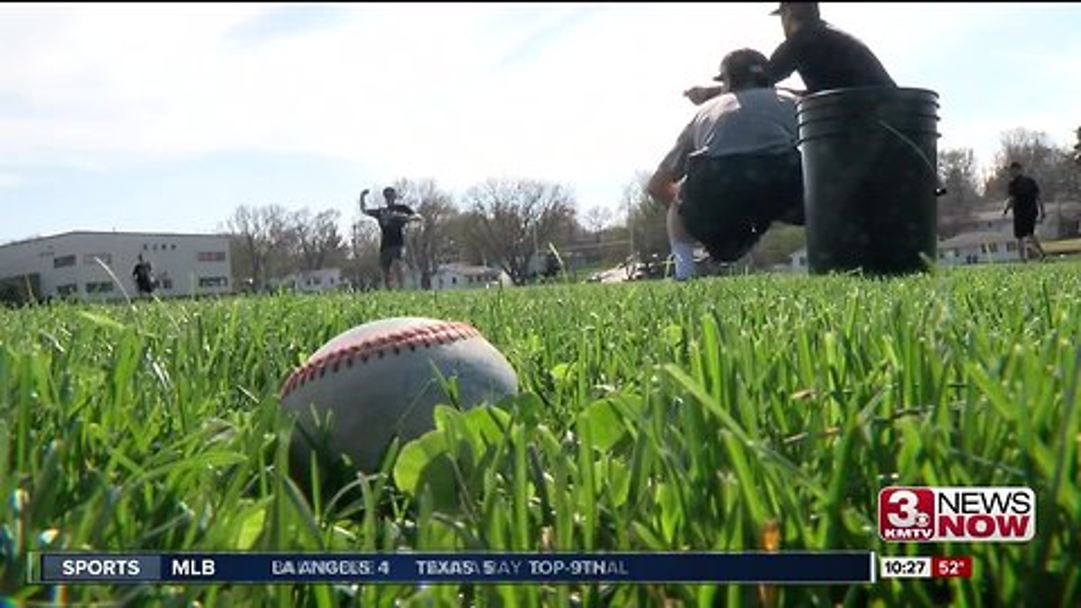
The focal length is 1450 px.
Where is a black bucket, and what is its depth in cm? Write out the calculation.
Position in the image: (870, 179)
Edge pixels: (870, 88), (872, 273)
Size in the image = √((872 − 870)² + (273 − 88)²) = 185 px
Physical size ≈ 36.0 cm
Depth = focal length × physical size / size in the image = 1450 × 36.0 / 185 = 282.2 cm
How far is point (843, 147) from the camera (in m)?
2.82
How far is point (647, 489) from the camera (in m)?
1.38
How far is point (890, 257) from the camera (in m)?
2.85
